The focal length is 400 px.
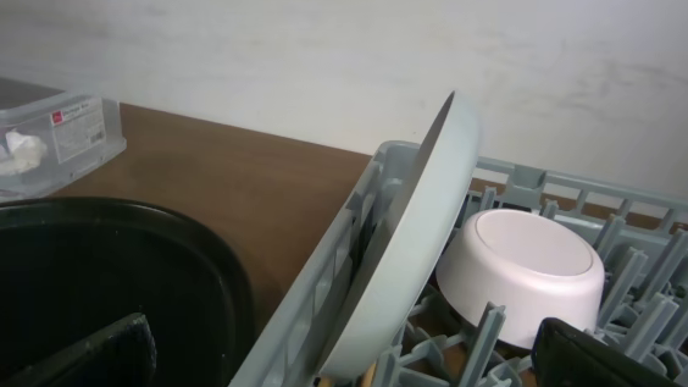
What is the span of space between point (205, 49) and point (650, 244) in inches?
25.98

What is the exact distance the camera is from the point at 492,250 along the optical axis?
271 mm

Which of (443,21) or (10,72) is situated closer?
(443,21)

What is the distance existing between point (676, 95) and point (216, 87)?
0.668 m

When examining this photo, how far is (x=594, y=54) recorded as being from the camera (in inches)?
20.01

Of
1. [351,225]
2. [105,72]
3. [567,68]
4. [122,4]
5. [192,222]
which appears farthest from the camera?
[105,72]

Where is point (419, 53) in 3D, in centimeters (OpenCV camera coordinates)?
(10.7, -20.1, 56.6)

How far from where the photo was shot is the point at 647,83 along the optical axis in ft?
1.660

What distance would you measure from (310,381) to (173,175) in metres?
0.370

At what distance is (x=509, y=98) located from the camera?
55.8 cm

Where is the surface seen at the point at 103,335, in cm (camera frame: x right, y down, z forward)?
(-4.8, 2.8, 7.7)

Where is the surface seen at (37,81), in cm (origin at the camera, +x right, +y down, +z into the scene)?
(-62.1, -22.7, 78.3)

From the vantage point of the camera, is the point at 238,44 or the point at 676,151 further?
the point at 238,44

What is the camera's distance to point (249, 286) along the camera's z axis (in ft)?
1.086

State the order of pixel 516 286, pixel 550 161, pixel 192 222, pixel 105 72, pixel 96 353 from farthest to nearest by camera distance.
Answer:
pixel 105 72 > pixel 550 161 > pixel 192 222 > pixel 516 286 > pixel 96 353

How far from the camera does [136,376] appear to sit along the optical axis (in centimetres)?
8.7

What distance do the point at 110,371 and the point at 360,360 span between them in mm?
105

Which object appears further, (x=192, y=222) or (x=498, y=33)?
(x=498, y=33)

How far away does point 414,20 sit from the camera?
549 millimetres

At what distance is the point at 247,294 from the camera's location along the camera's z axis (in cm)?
32.6

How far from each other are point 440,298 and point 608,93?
39.2 cm

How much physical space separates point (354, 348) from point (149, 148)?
53.4cm

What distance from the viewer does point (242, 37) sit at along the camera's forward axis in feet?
2.056
